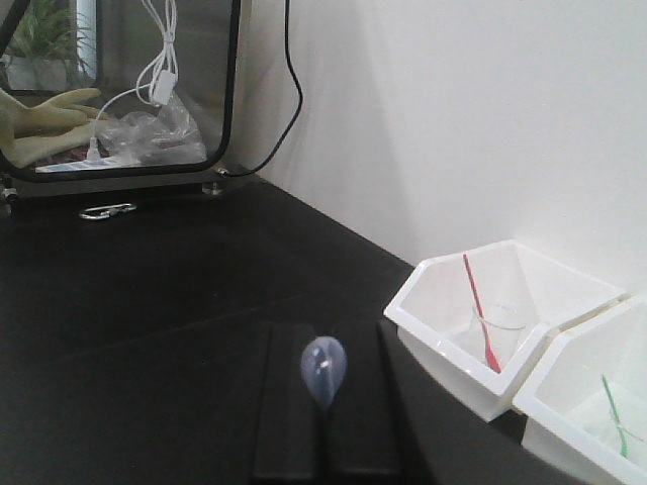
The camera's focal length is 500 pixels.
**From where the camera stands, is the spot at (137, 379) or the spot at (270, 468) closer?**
the spot at (270, 468)

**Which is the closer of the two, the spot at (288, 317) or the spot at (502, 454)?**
the spot at (502, 454)

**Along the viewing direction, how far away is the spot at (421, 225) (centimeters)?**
~82.1 cm

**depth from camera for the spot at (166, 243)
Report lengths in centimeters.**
~79.4 cm

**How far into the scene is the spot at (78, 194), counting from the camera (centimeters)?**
~85.0 cm

